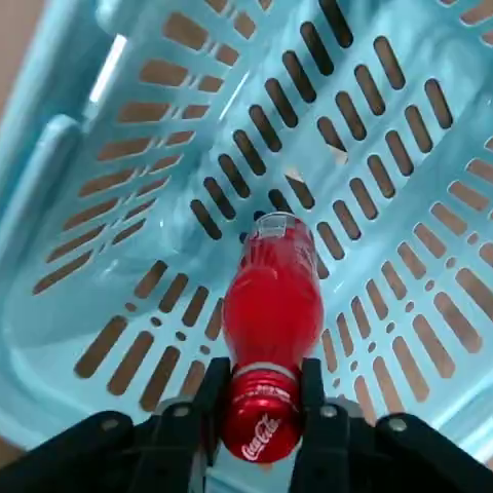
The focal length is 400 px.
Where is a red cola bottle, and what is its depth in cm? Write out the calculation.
Pixel: (271, 298)
Opposite edges: (225, 337), (317, 337)
Span in the image = 317 - 225 = 92 px
True span: about 3.8 cm
Depth = focal length * true span / span in the image = 400 * 3.8 / 92 = 16.5 cm
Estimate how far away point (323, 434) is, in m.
0.098
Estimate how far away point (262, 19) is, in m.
0.253
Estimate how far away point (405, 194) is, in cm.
31.4
